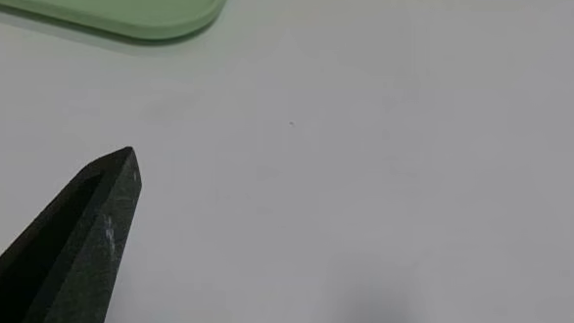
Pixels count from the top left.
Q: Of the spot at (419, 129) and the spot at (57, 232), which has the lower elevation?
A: The spot at (419, 129)
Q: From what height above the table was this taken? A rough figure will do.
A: 201 mm
